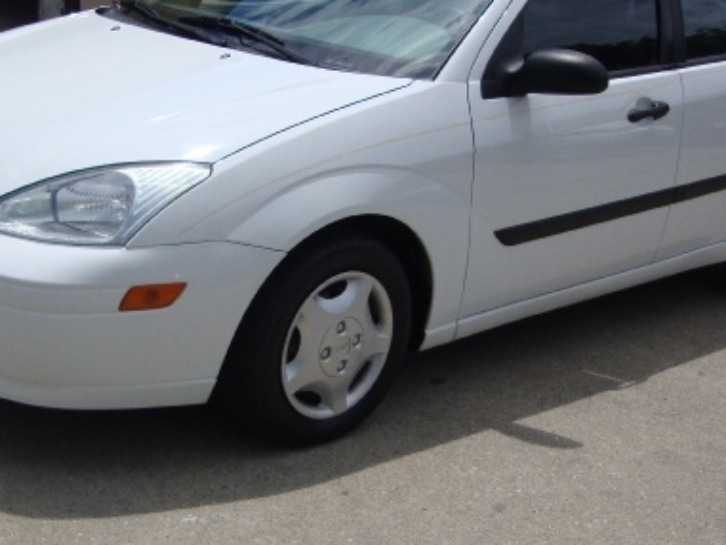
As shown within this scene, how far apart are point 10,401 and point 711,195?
2877 millimetres

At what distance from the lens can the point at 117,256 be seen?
3803 mm

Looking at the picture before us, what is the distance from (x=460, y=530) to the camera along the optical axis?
161 inches

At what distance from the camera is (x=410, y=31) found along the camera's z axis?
4.74 metres

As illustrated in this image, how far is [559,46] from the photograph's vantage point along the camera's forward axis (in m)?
4.96

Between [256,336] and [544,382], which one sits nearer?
[256,336]

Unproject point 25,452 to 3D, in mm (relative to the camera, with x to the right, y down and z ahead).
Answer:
(-969, 517, 4161)

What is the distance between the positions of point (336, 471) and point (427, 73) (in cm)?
128

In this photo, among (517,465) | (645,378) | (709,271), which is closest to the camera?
(517,465)

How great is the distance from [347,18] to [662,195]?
55.2 inches

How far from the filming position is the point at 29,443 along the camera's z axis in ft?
13.8

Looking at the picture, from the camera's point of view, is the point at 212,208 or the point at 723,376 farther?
the point at 723,376

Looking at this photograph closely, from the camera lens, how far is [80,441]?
4.27m

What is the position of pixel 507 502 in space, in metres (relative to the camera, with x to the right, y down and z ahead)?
(0.43, 0.68, 4.30)

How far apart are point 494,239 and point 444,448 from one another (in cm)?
70

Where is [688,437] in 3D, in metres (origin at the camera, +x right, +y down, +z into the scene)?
(1.10, 0.56, 4.96)

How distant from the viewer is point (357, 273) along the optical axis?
4322 millimetres

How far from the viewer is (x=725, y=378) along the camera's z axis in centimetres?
557

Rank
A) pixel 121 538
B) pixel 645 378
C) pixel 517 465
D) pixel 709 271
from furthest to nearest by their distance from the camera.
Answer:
1. pixel 709 271
2. pixel 645 378
3. pixel 517 465
4. pixel 121 538

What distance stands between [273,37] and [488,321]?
3.90ft

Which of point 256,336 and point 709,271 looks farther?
point 709,271

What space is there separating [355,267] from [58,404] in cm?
95

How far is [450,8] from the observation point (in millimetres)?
4795
